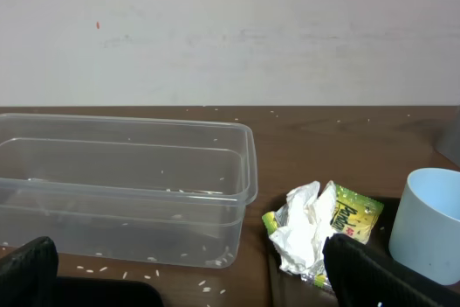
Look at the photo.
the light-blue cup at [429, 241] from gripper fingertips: 10 in
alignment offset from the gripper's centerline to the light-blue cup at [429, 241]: 8 in to the right, 4 in down
